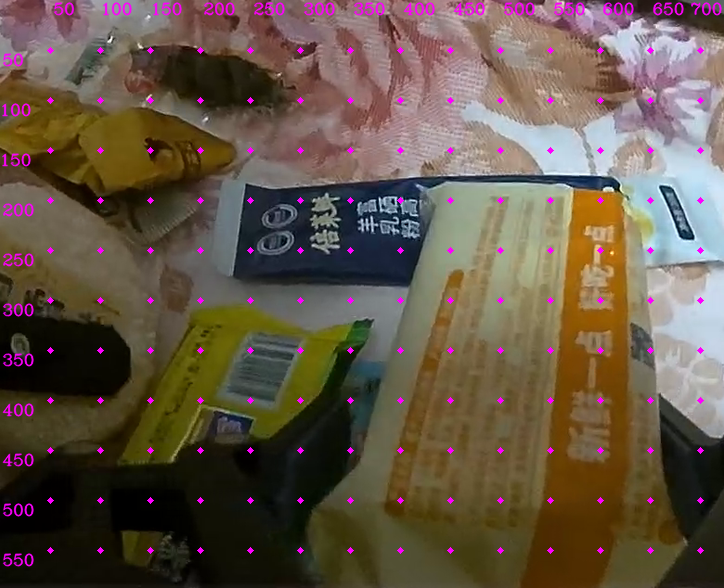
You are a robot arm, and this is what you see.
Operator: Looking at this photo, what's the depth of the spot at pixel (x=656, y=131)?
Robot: The depth is 23.0cm.
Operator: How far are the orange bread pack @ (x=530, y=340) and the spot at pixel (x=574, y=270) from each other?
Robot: ~2.4cm
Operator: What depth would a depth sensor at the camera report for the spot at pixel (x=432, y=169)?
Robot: I'd estimate 24.8cm.
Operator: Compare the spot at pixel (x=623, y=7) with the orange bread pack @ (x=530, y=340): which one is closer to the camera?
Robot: The orange bread pack @ (x=530, y=340) is the nearer one.
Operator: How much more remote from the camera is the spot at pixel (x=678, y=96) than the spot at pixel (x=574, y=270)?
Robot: About 7.2cm further away.
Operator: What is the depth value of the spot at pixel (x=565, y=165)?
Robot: That's 24.2cm.
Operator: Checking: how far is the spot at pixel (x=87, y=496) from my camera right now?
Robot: Looks like 8.2cm.
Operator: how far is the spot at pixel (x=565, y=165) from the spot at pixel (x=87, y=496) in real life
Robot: They're about 20.8cm apart.
